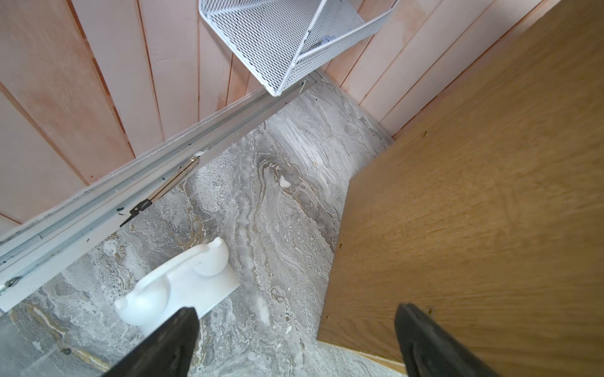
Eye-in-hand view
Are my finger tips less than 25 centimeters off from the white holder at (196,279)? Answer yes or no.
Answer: Yes
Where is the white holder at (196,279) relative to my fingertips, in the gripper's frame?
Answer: 8.2 centimeters left; 4.9 centimeters down; 6.2 centimeters forward
